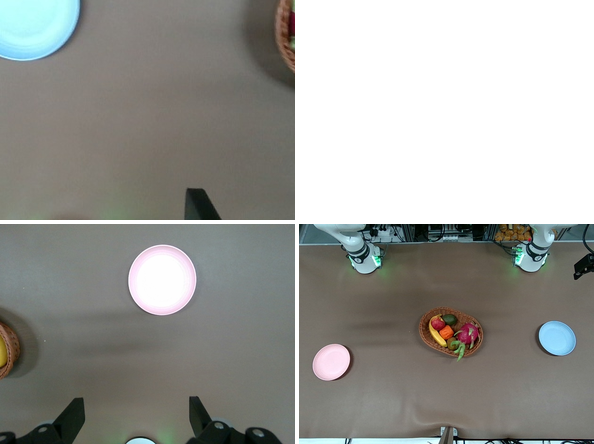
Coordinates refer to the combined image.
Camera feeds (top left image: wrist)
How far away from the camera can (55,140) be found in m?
0.690

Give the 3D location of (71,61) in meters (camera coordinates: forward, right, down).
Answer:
(0.636, -0.136, -0.086)

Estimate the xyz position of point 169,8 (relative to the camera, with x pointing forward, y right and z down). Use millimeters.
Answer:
(619, 37, -173)

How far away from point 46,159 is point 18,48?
22.6 centimetres

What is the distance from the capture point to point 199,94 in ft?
2.236

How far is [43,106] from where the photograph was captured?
2.174ft

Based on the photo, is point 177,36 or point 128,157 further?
point 128,157

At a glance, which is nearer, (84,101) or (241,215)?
(84,101)

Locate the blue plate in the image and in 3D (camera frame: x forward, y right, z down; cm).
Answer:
(18, 1), at (58.2, -21.7, -18.3)

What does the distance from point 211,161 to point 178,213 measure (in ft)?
0.432

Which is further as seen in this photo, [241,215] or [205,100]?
[241,215]

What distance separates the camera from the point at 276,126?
72.0 centimetres

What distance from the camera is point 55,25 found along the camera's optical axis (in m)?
0.600

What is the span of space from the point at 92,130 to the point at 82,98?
0.068 metres

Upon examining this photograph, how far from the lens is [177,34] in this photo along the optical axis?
2.089ft

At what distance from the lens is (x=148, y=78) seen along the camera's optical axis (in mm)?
662

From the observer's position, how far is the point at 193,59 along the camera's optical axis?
2.155ft

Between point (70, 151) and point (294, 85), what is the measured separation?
1.413ft
